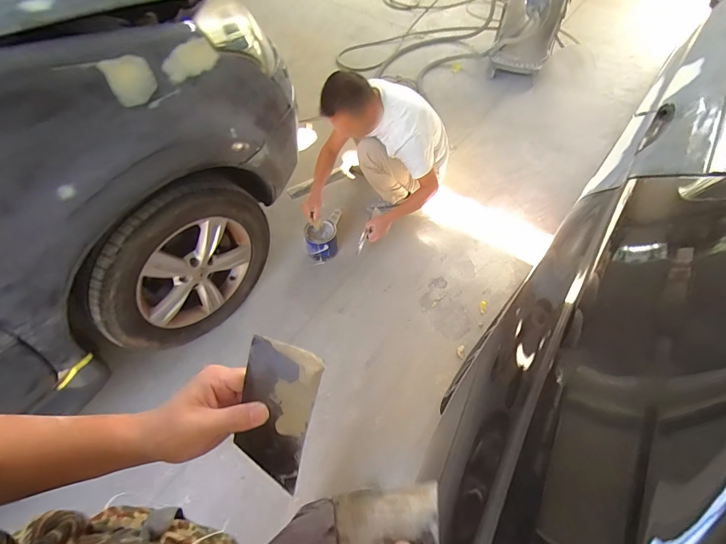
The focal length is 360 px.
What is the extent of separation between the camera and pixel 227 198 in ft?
3.706

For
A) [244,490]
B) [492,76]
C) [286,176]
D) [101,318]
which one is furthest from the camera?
[492,76]

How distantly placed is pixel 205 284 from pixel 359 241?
636 millimetres

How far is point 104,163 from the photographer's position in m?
0.804

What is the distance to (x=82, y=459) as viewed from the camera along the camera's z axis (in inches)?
12.54

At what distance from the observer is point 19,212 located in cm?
74.5

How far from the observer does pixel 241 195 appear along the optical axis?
116.8 cm

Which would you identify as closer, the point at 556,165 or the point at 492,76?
the point at 556,165

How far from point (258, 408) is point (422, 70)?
260.5 centimetres

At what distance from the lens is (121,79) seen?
81.1 cm

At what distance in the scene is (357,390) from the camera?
1.337 meters

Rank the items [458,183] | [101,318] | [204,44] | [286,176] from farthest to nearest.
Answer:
[458,183]
[286,176]
[101,318]
[204,44]

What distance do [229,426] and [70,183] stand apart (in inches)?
30.28

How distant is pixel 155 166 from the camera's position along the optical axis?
881mm

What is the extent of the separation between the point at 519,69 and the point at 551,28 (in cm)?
30.6

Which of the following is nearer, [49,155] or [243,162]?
[49,155]

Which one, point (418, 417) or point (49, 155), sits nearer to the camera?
point (49, 155)

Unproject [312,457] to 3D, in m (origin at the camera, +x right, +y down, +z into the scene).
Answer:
(-0.172, 0.633, 1.219)

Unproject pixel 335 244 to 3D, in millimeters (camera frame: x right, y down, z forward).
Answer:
(-122, -119, 1559)

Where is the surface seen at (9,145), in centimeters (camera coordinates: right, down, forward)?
(-69.3, -24.9, 70.1)

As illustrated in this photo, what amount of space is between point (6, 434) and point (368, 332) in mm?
1194

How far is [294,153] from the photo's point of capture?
1.342 meters

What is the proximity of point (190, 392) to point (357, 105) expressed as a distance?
1.189 meters
